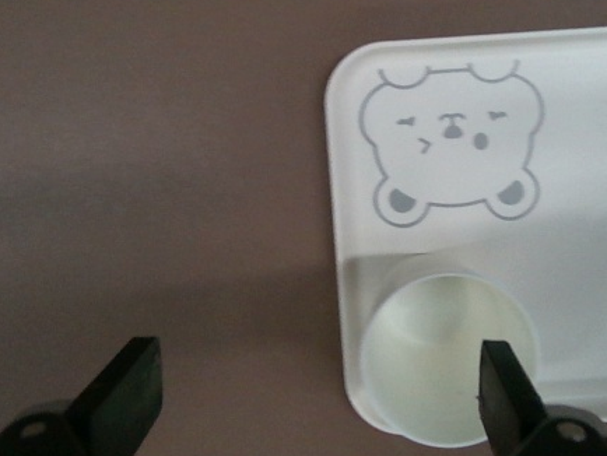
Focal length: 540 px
Distance between end-effector fingertips and the white cup located at column 431, row 319 in millimetres? No need to be exact.
approx 159 millimetres

